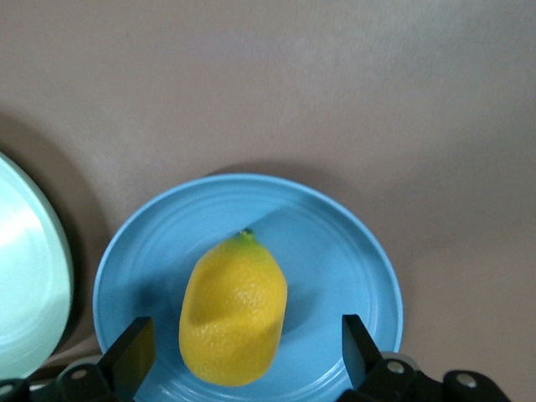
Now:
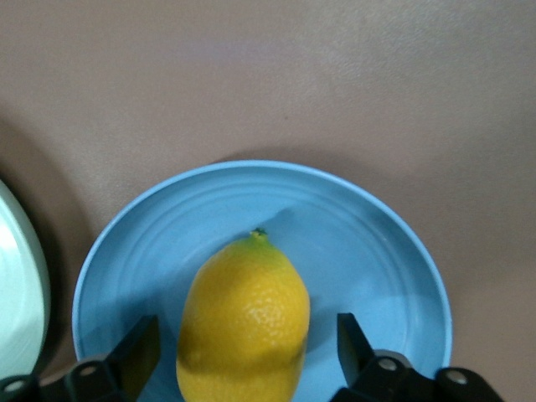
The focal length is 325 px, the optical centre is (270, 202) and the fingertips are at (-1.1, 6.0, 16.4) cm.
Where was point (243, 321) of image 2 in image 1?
[232, 301]
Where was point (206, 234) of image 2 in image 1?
[204, 231]
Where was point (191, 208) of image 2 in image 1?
[191, 211]
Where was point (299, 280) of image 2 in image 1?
[278, 271]
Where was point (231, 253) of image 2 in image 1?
[224, 248]
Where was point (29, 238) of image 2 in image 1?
[58, 231]
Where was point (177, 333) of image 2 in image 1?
[180, 311]
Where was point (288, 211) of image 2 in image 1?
[272, 214]
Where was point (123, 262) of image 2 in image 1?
[135, 254]
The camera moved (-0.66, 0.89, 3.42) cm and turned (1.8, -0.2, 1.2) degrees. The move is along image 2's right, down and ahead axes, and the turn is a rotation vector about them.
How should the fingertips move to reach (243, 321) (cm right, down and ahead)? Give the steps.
In image 1: (232, 301)
Lens distortion: small
Corrected for the turn = (232, 301) rotated by (-1.8, 0.2, -1.2) degrees = (235, 313)
Shift in x = 235 - 243 = -8 px, too small to triangulate
Estimated depth ~ 12.6 cm
Right of the camera = (x - centre x) * depth / focal length = (243 - 270) * 12.6 / 325 = -1.0 cm
Down from the camera = (y - centre y) * depth / focal length = (321 - 202) * 12.6 / 325 = 4.6 cm
Offset = (right, down, depth) - fingertips = (-1.0, 4.6, 12.6) - (-1.1, 6.0, 16.4) = (0.1, -1.4, -3.8) cm
Would the fingertips close on that exact spot? maybe
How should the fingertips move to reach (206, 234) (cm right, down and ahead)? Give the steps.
In image 1: (204, 231)
Lens distortion: small
Corrected for the turn = (204, 231) rotated by (-1.8, 0.2, -1.2) degrees = (206, 243)
Shift in y = 243 - 234 = 9 px, too small to triangulate
Estimated depth ~ 16.8 cm
Right of the camera = (x - centre x) * depth / focal length = (206 - 270) * 16.8 / 325 = -3.3 cm
Down from the camera = (y - centre y) * depth / focal length = (234 - 202) * 16.8 / 325 = 1.7 cm
Offset = (right, down, depth) - fingertips = (-3.3, 1.7, 16.8) - (-1.1, 6.0, 16.4) = (-2.2, -4.3, 0.4) cm
Would the fingertips close on that exact spot? no
